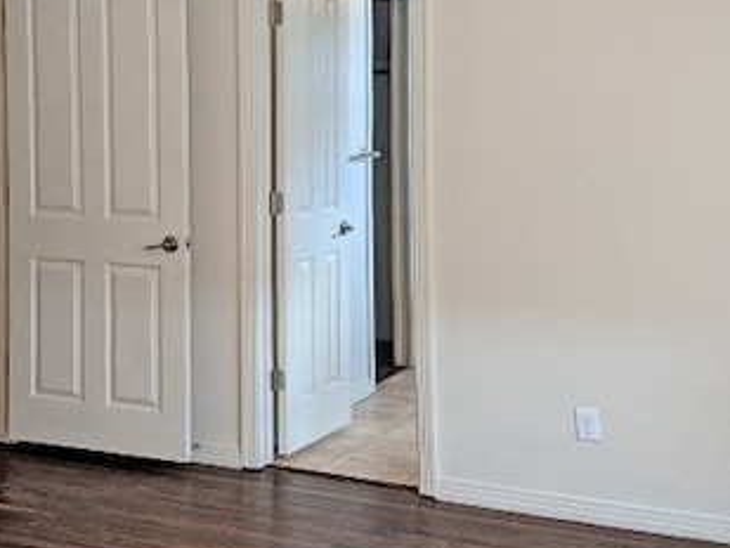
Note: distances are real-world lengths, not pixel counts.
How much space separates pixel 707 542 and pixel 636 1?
1795mm

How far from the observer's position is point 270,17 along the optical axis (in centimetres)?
535

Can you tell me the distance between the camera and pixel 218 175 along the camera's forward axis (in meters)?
5.33

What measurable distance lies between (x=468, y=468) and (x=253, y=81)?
5.51 feet

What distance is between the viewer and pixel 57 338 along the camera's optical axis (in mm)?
5509

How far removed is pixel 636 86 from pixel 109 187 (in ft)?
6.79

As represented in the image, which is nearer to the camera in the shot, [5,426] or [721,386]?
[721,386]

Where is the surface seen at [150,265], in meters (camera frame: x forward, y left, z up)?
(5.32, 0.85, 0.03)

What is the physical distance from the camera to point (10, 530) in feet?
14.8

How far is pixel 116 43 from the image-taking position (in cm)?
526

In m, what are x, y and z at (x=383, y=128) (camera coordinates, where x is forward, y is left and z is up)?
(7.80, -0.10, 0.83)

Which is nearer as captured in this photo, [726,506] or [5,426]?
[726,506]

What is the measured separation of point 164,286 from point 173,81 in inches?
31.5

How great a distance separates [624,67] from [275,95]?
1449 millimetres

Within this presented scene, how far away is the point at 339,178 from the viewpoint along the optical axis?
597cm

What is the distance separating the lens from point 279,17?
5.36 metres

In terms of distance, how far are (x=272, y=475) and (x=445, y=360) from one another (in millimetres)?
878

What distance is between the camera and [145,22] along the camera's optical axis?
5.21 m

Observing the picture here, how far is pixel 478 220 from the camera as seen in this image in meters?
4.87

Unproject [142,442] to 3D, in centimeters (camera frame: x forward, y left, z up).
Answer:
(539, 89, -68)

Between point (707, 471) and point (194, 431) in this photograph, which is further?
point (194, 431)
